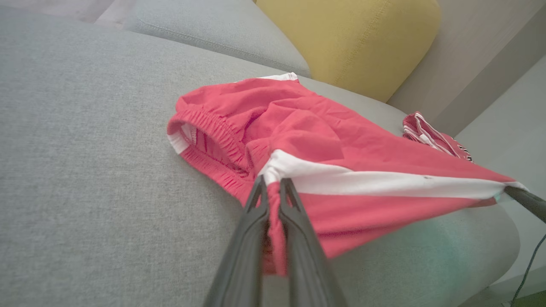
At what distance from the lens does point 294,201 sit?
87mm

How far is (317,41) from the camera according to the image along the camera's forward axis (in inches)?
29.87

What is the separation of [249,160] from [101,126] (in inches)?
5.36

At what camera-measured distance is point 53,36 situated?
244 millimetres

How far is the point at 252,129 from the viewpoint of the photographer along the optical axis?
0.18 meters

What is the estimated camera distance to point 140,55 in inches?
10.88

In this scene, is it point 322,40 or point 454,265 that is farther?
point 322,40

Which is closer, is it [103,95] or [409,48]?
[103,95]

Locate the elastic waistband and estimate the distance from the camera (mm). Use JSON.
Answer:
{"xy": [213, 136], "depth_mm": 158}

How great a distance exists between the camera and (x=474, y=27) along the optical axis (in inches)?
23.48

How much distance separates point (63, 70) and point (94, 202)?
169mm

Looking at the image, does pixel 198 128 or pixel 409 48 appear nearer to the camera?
pixel 198 128

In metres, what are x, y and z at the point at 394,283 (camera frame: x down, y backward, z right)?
(0.123, -0.207, 0.123)

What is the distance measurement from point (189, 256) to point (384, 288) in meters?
0.18

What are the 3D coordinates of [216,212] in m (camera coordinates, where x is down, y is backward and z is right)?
(0.041, -0.171, -0.046)

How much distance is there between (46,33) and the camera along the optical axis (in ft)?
0.80

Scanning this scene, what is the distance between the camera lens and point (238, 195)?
0.517 feet

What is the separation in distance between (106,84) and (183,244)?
19.0cm
